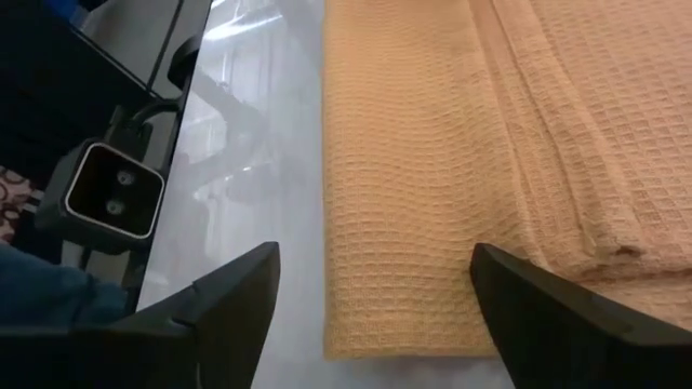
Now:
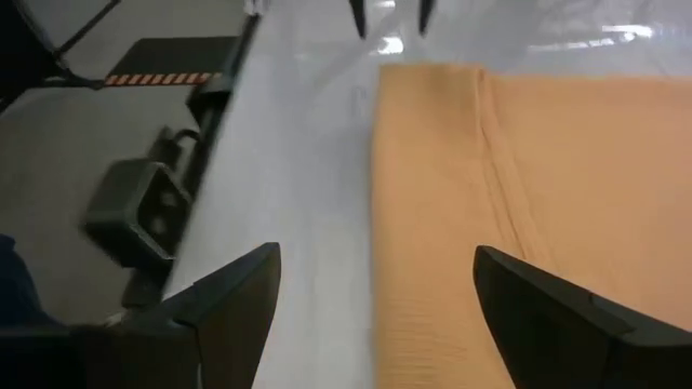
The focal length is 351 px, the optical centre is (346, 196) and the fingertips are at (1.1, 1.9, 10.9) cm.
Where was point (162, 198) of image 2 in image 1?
[119, 178]
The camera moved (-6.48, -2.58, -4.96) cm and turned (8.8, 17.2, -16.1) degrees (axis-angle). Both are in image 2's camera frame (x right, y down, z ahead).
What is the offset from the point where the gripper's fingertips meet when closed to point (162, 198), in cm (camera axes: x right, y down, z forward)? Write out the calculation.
Match in image 1: (119, 178)
Lens distortion: small
Without the rotation = (119, 178) rotated by (-8.8, -17.2, 16.1) degrees = (-56, 137)
Parallax in x = -56 - 162 = -218 px
Pixels from centre = -56 - 346 = -402 px
Depth = (focal length * move right - pixels from centre * move ahead) / parallax = (351 * (-6.48) - (-402) * (-4.96)) / (-218) = (-2274.48 - 1993.92) / (-218) = -4268.4 / (-218) = 19.6 cm
Right of the camera = (x - centre x) * depth / focal length = (162 - 346) * 19.6 / 351 = -10.3 cm
Down from the camera = (y - centre y) * depth / focal length = (198 - 196) * 19.6 / 351 = 0.1 cm
From the fingertips = (right, down, depth) - fingertips = (-10.3, 0.1, 19.6) - (1.1, 1.9, 10.9) = (-11.4, -1.8, 8.7) cm
Between the fingers? no
